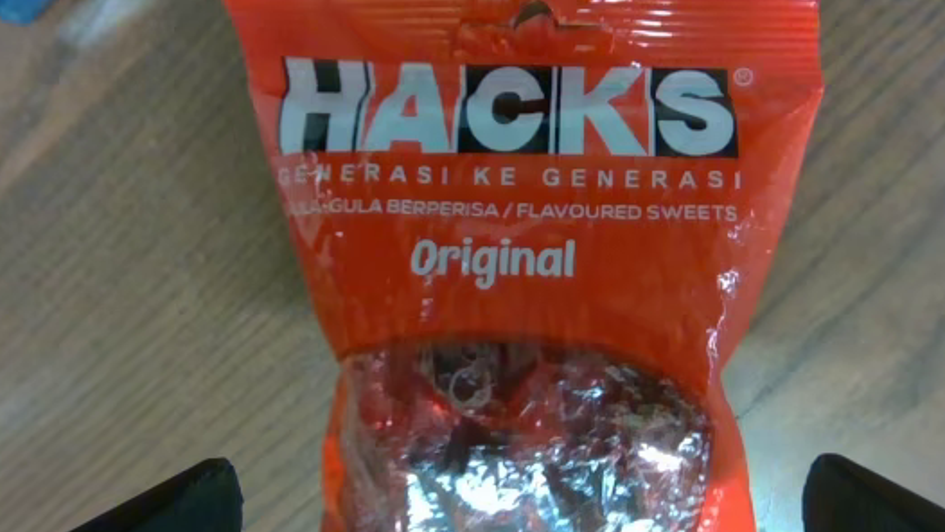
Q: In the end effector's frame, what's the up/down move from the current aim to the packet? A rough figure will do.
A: Target offset 5 cm up.
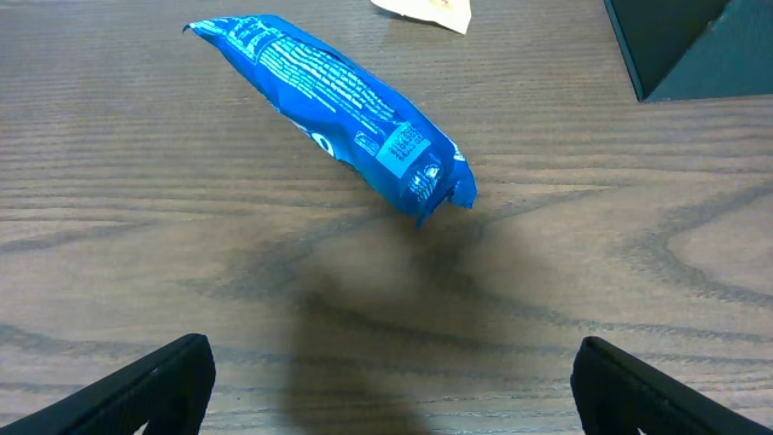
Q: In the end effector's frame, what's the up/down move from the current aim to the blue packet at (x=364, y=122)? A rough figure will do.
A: Target offset 3 cm up.
